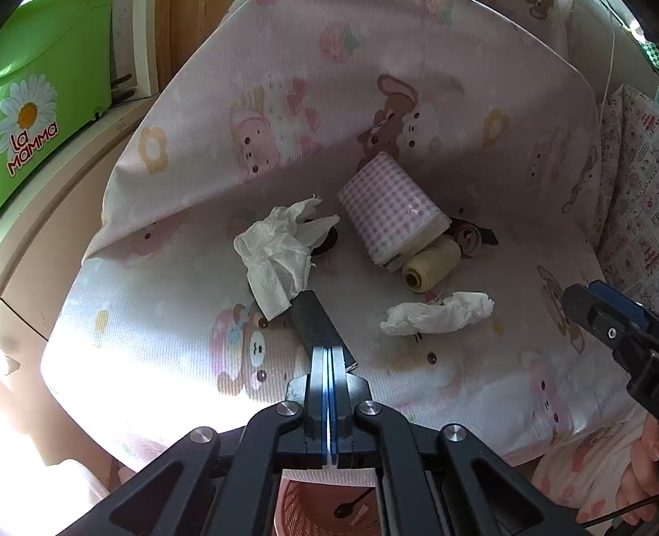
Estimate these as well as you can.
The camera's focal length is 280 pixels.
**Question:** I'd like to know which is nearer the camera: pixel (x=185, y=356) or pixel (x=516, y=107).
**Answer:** pixel (x=185, y=356)

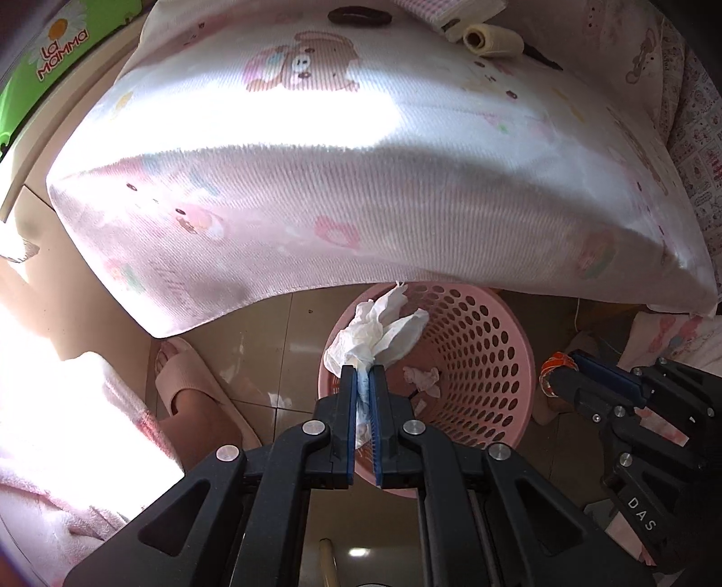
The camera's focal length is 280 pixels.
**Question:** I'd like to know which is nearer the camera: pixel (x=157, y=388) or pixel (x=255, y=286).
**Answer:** pixel (x=255, y=286)

